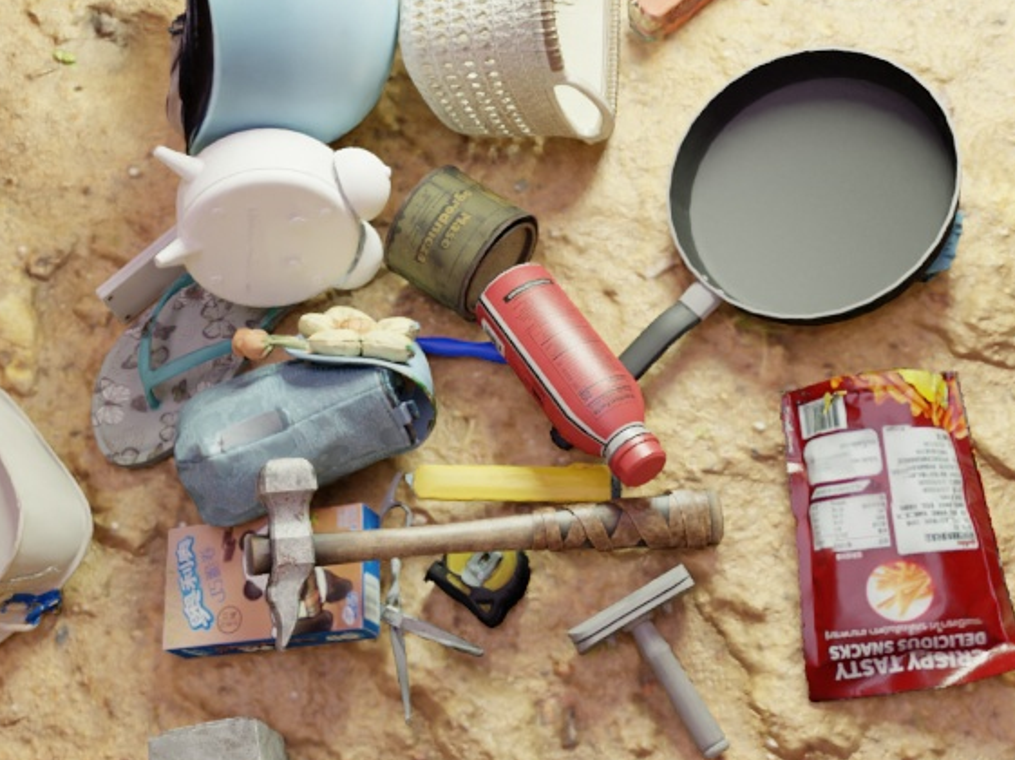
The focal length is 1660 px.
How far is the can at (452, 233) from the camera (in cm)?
119.0
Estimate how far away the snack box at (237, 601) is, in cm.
113.4
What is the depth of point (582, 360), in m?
1.100
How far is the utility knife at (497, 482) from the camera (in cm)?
114.6
